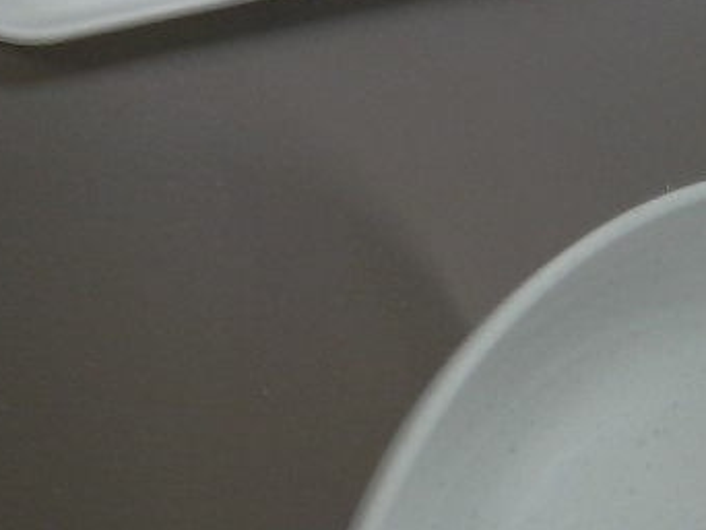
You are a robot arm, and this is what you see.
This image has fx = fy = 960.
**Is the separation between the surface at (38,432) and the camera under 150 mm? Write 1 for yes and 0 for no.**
0

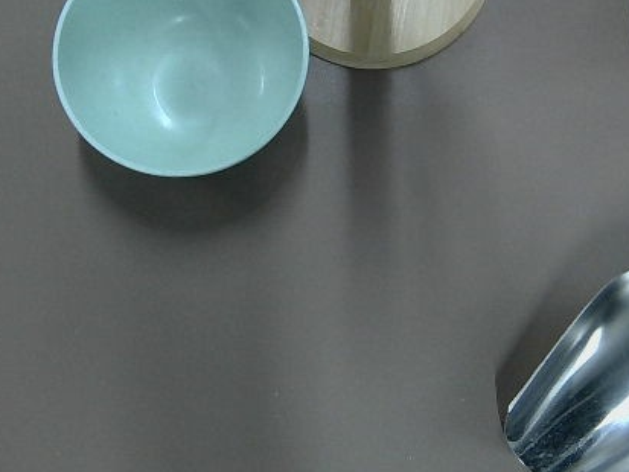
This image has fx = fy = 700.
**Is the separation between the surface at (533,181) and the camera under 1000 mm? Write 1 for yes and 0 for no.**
1

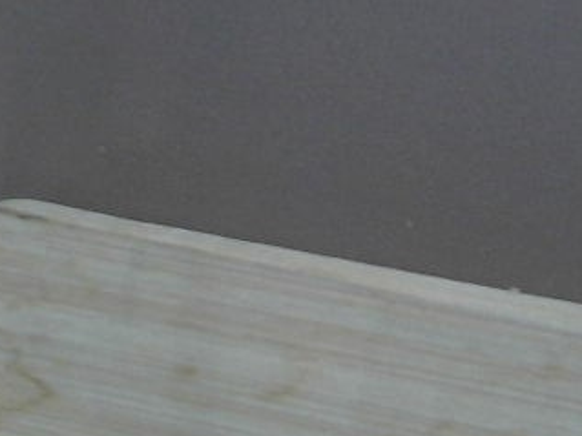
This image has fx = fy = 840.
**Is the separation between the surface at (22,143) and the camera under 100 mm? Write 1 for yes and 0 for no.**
0

